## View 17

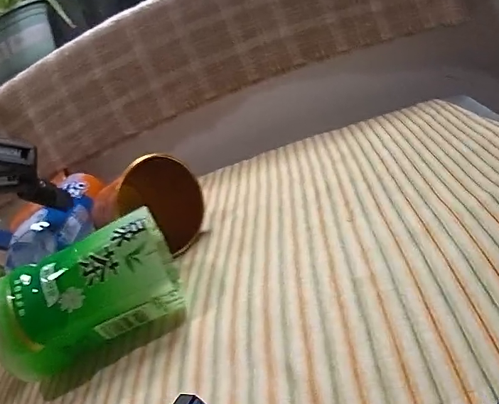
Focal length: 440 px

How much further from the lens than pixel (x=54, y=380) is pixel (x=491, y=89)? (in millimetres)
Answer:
212 mm.
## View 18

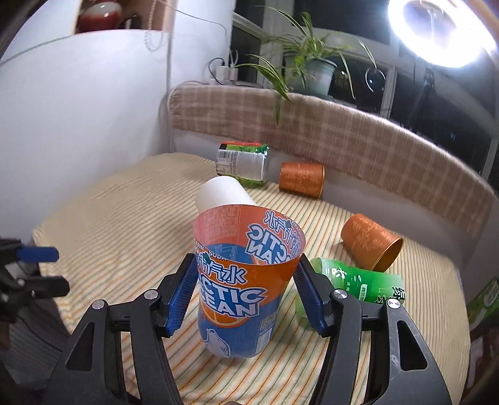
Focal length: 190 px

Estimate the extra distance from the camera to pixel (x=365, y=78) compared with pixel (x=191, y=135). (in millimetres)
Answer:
213 mm.
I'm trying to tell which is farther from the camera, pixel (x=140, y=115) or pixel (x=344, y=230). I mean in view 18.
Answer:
Pixel (x=140, y=115).
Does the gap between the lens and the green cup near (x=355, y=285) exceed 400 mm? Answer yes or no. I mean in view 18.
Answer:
No.
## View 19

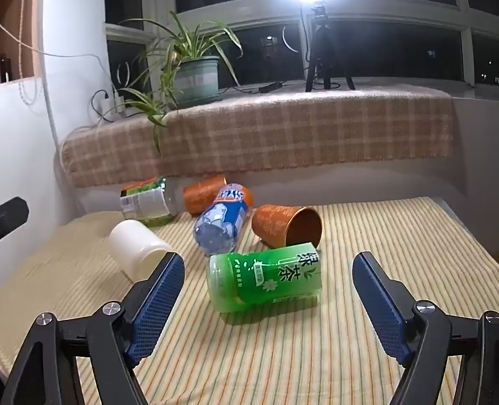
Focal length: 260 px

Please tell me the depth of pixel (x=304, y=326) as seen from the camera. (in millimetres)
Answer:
242 mm.
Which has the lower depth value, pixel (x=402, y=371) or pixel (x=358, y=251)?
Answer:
Pixel (x=402, y=371).
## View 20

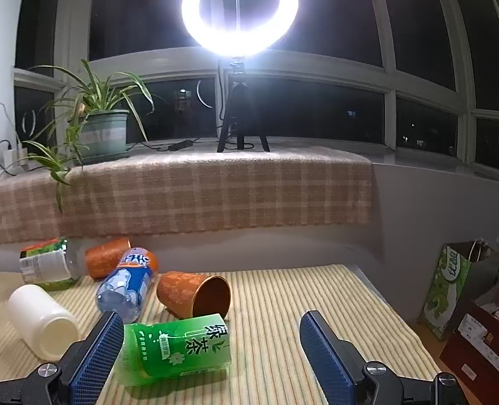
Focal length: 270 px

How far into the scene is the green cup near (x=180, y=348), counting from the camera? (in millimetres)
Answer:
217 mm.
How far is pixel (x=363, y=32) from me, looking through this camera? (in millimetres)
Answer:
1169 mm.
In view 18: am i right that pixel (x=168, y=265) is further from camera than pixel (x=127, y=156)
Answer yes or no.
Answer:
No.
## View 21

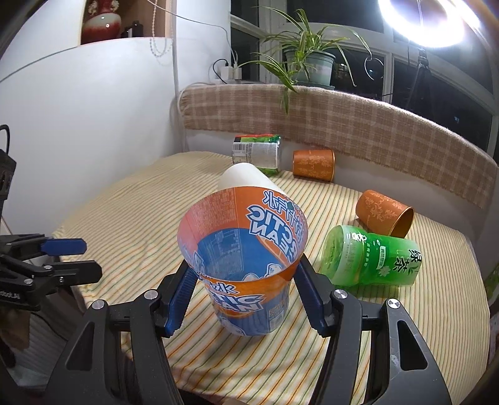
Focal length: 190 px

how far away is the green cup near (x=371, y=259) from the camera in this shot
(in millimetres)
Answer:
149 mm.
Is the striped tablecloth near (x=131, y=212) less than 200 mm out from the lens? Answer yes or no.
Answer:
No.
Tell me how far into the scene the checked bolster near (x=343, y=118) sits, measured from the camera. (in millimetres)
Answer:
325 mm.
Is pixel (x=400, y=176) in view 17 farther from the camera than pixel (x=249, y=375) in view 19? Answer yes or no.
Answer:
Yes.
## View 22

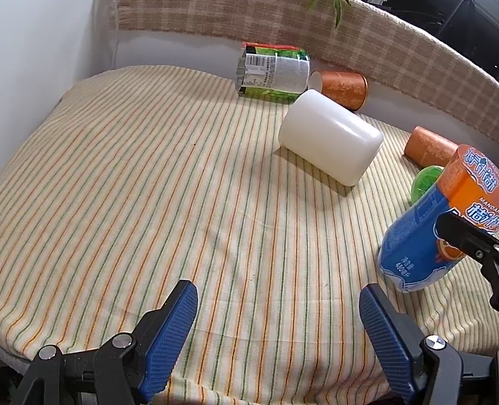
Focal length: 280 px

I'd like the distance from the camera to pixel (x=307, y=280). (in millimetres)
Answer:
197 mm.
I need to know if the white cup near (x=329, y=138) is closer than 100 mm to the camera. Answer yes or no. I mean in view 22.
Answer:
No.
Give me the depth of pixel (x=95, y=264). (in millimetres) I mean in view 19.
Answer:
378 mm.
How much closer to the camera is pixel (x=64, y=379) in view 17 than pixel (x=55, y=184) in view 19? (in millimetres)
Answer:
322 mm.
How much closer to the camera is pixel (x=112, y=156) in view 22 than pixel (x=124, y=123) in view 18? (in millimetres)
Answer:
158 mm.
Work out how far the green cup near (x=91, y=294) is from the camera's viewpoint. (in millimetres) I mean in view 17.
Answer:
218 mm.
